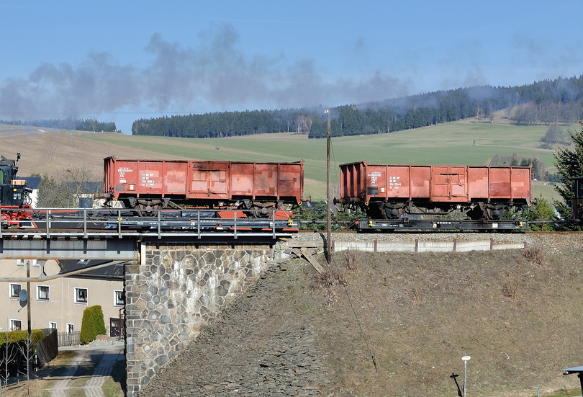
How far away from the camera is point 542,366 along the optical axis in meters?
38.8

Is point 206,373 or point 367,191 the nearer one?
point 206,373

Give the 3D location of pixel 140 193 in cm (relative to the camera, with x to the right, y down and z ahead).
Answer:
(-810, -26, 4602)

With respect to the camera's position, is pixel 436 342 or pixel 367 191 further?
pixel 367 191

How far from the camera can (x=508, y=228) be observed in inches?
1922

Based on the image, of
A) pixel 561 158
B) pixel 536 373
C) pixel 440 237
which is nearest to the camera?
pixel 536 373

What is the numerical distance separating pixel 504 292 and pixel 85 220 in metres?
20.4

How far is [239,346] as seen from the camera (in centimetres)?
3897

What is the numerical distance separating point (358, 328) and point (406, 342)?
7.01 ft

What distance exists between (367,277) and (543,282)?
9.06 meters

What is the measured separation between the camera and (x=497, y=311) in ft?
137

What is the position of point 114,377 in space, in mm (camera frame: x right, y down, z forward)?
(-10020, 10177, 48493)

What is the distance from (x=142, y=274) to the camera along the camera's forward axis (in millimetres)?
40608

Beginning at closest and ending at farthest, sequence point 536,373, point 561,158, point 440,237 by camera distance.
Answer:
point 536,373
point 440,237
point 561,158

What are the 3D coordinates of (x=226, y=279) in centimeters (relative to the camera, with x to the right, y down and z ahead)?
(-319, 393, 4212)

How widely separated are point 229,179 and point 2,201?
41.0 ft

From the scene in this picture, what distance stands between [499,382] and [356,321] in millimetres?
6529

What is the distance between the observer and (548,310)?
1671 inches

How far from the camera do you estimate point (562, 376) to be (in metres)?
38.5

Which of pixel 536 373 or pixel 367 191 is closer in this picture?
pixel 536 373

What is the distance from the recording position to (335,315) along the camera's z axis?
39.8m

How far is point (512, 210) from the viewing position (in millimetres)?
51830

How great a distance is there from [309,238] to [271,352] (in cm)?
762
